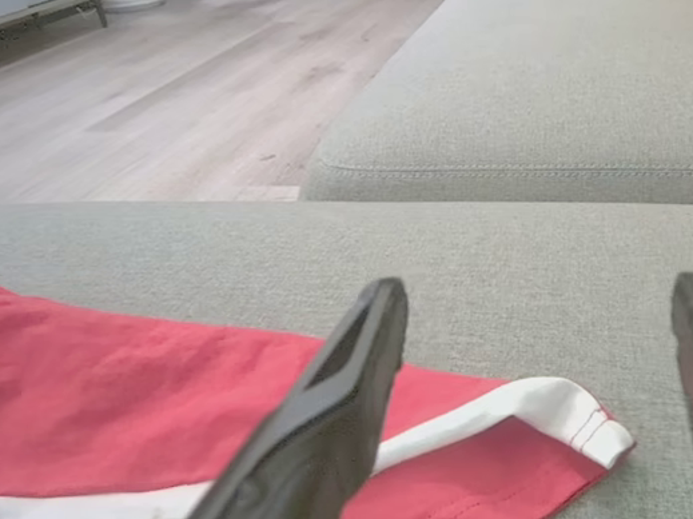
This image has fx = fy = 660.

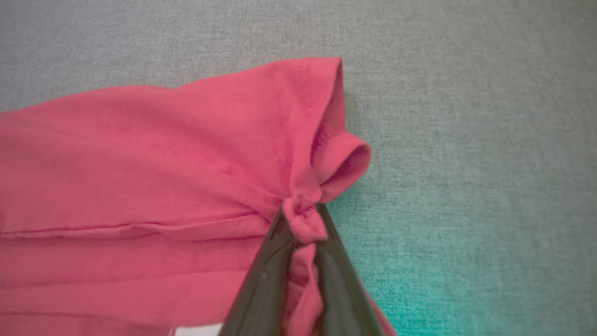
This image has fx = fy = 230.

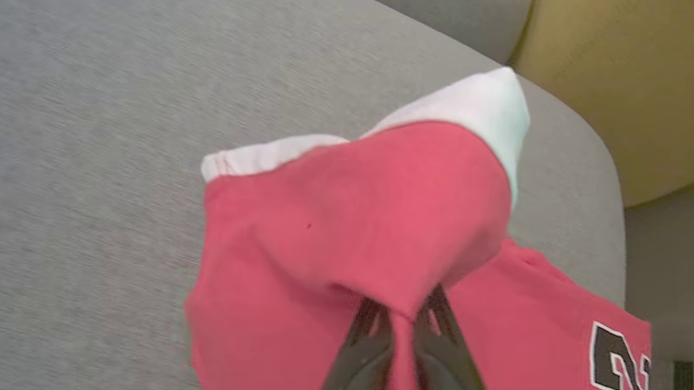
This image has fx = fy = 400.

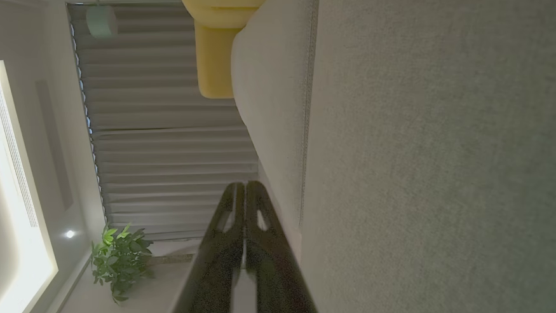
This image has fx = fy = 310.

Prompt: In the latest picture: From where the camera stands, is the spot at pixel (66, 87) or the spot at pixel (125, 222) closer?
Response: The spot at pixel (66, 87).

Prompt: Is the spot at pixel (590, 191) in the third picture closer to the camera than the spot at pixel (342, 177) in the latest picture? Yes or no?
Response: No.

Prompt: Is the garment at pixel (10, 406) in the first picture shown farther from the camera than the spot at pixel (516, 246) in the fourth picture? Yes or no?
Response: Yes.

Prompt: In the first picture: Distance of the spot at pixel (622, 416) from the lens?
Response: 24.6 cm.

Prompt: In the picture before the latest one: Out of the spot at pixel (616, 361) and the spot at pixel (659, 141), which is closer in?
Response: The spot at pixel (616, 361).

